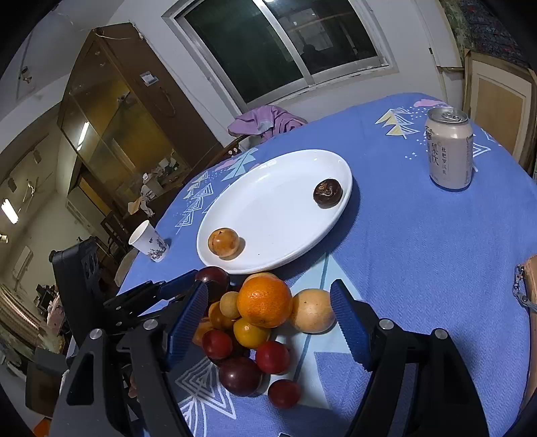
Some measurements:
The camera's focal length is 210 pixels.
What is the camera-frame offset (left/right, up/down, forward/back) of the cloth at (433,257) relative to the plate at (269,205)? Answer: right 0.160 m, down 0.066 m, back 0.187 m
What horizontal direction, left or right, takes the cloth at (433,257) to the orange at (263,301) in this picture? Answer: left
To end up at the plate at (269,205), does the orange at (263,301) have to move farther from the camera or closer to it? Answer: farther
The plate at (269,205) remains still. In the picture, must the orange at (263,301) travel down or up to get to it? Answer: up
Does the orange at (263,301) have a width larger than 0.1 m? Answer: no
